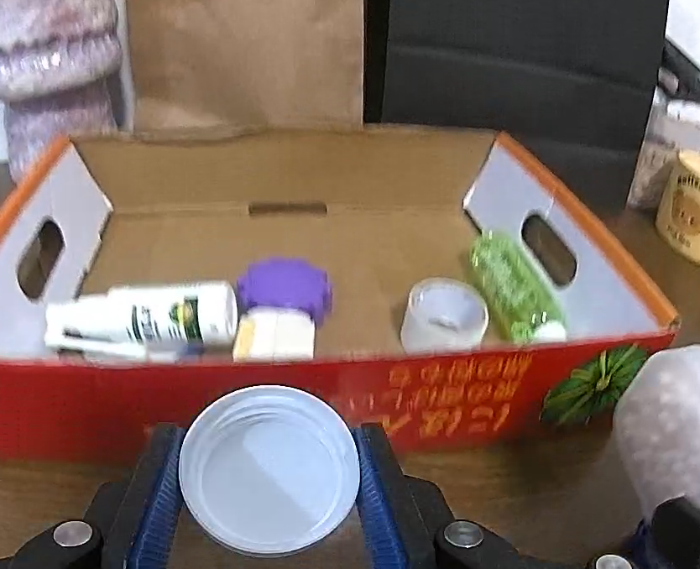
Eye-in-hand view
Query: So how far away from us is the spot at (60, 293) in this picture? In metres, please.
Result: ~0.258 m
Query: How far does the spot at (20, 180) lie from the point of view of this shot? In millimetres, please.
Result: ~386 mm
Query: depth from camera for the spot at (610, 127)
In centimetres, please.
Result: ~40.4 cm
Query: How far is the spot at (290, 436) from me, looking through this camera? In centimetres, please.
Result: ~11.3 cm
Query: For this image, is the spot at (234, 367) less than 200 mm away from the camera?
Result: Yes
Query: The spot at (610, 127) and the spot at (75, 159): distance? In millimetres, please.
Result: ~435 mm
